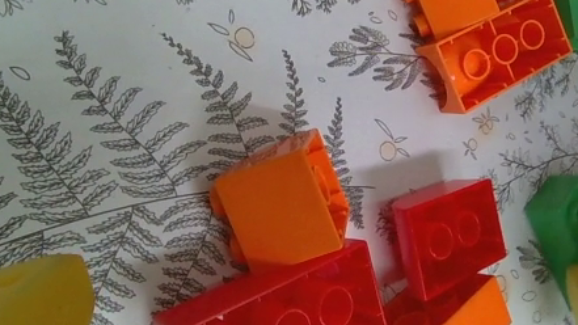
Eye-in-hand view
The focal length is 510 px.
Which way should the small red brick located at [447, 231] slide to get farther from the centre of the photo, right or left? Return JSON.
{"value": "right"}
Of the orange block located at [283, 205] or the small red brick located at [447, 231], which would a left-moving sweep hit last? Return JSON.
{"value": "the orange block"}
